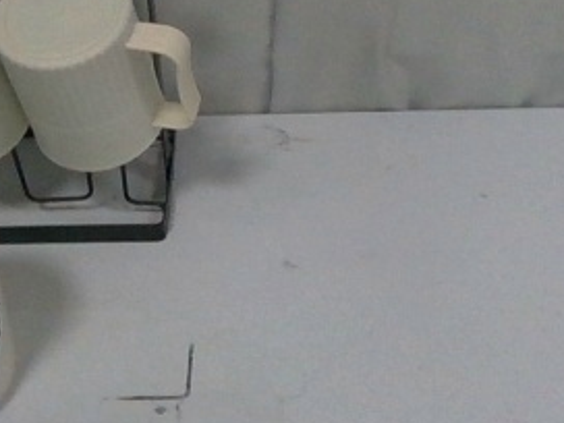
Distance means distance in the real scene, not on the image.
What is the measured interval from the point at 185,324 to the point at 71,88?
0.143m

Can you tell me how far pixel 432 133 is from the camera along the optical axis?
24.22 inches

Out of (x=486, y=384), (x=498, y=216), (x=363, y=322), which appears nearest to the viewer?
(x=486, y=384)

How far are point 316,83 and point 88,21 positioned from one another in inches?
9.41

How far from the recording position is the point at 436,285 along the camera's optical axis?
1.610ft

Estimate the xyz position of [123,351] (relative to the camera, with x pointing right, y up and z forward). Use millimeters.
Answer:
(-84, -73, 444)

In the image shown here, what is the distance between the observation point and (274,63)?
1.956 ft

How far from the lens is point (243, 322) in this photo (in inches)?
18.21

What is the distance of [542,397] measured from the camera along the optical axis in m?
0.428

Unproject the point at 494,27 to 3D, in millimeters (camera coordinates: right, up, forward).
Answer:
(151, 131, 585)

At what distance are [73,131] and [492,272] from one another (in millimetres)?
256

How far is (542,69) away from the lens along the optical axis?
0.615m

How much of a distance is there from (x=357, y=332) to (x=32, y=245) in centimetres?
20.6

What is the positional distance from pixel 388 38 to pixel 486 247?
0.167 meters

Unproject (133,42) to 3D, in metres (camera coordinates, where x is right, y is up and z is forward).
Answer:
(-0.076, 0.087, 0.413)

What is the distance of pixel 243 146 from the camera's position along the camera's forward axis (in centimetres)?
60.0

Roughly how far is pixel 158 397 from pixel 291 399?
0.066 m

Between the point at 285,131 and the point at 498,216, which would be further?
the point at 285,131

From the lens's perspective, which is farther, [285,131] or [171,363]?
[285,131]

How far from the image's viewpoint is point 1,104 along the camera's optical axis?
0.440 m

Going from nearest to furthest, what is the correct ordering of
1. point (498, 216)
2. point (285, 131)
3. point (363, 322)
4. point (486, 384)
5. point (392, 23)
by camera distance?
1. point (486, 384)
2. point (363, 322)
3. point (498, 216)
4. point (392, 23)
5. point (285, 131)

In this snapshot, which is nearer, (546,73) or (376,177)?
(376,177)

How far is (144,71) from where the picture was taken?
43.7 centimetres
